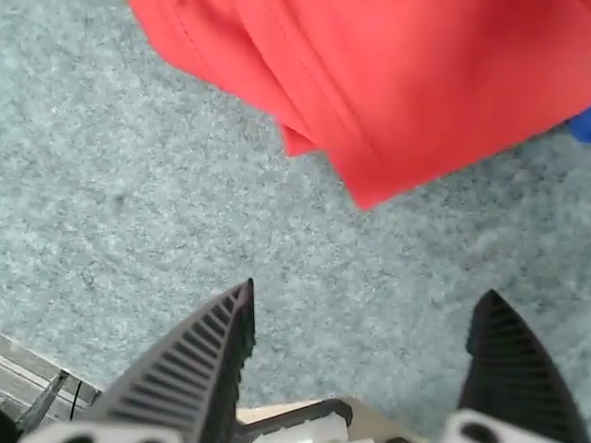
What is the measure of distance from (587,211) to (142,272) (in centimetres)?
21.6

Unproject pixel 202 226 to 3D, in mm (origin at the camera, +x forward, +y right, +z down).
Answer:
(202, -44, 2)

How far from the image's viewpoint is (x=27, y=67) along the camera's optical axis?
0.171 m

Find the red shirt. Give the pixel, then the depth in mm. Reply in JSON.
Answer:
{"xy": [396, 81], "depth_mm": 148}

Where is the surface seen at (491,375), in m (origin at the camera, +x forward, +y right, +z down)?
(0.091, 0.041, 0.032)

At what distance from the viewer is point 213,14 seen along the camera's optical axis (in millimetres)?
138

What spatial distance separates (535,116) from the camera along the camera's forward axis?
0.155m

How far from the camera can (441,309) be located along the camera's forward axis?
0.223 metres

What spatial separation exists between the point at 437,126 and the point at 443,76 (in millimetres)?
20

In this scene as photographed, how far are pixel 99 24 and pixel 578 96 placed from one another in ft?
0.578

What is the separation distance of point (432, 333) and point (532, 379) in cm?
14.4

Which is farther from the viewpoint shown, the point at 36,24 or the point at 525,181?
the point at 525,181

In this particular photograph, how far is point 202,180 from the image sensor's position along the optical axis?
0.194m

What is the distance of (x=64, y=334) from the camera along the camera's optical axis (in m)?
0.221

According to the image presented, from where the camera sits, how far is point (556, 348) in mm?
238

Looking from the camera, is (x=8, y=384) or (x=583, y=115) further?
(x=8, y=384)

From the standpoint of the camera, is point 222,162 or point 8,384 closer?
point 222,162

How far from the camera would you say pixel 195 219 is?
201 millimetres
